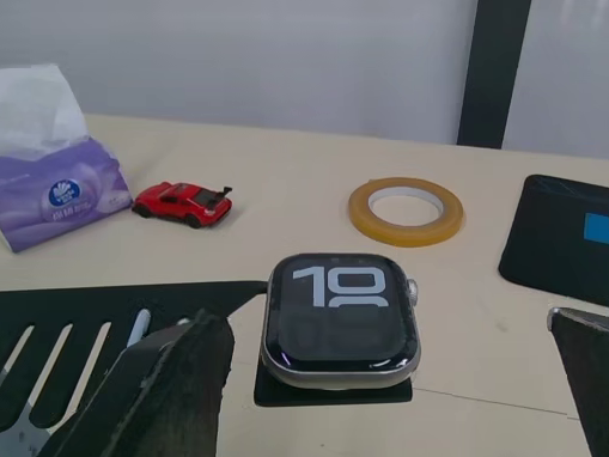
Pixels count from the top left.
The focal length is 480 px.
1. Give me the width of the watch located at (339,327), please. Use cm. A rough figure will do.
3 centimeters.
